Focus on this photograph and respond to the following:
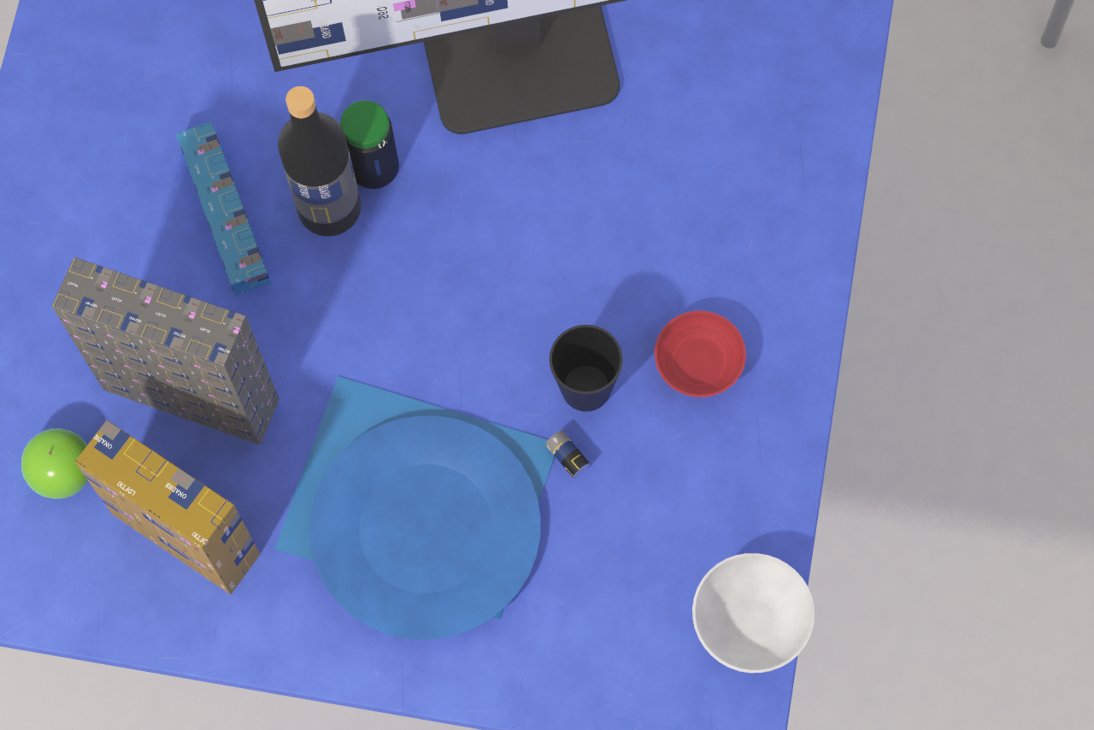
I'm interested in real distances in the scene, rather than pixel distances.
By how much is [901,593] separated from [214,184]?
4.253 ft

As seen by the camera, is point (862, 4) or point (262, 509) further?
point (862, 4)

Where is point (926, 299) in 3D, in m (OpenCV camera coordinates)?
(0.585, -0.101, 3.737)

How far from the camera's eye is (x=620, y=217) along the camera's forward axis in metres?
2.87

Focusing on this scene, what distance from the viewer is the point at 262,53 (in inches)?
116.09

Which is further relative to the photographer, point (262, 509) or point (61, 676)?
point (61, 676)

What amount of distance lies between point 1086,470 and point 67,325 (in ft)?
5.58

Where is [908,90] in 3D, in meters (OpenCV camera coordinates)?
(0.573, -0.436, 3.851)

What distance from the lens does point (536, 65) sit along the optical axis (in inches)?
115.18

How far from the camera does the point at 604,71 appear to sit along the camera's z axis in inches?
115.01

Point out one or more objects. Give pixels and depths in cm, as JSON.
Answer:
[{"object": "battery", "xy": [567, 454], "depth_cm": 274.9}, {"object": "cup", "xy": [585, 366], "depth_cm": 280.8}]

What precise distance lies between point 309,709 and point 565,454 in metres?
0.97

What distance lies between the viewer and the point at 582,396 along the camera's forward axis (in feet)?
8.88

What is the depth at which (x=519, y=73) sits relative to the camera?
115.05 inches

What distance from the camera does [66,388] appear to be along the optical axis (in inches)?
110.84

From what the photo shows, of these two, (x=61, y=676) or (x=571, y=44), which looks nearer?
(x=571, y=44)

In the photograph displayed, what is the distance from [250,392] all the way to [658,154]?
58.5 cm

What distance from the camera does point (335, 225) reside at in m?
2.84
